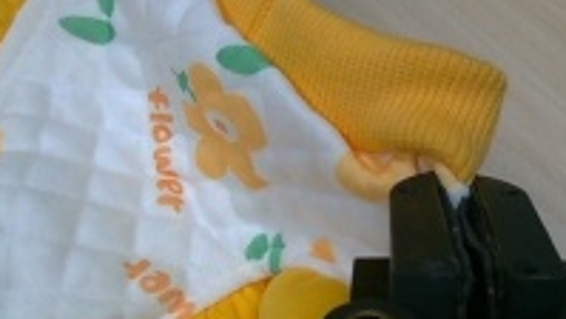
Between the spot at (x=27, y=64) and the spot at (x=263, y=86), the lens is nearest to the spot at (x=263, y=86).
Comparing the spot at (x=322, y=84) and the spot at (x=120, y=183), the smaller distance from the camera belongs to the spot at (x=322, y=84).
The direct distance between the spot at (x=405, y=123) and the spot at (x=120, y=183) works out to 9 cm.
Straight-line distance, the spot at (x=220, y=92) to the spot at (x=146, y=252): 5 cm.
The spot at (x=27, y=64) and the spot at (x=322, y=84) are 10 cm apart.
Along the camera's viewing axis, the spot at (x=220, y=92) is 13 cm out.
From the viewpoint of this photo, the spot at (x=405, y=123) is 10 cm away.
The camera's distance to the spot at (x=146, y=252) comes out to 15 cm.
